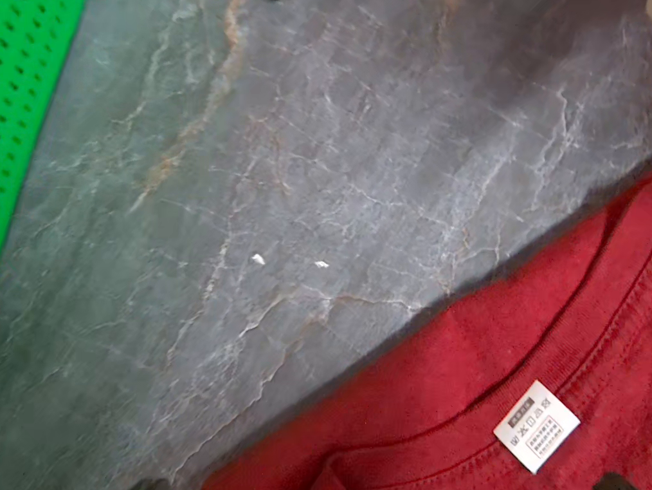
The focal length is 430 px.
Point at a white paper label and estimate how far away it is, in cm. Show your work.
Position in the image: (535, 426)
Endpoints: (512, 452), (559, 400)
Size in the image = sqrt((559 - 512)**2 + (452 - 400)**2) = 70 px
Actual size ~ 2.5 cm
Distance from the camera = focal length * actual size / size in the image = 430 * 2.5 / 70 = 15.4 cm
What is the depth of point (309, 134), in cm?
20.7
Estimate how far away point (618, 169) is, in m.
0.195
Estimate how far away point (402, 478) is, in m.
0.161
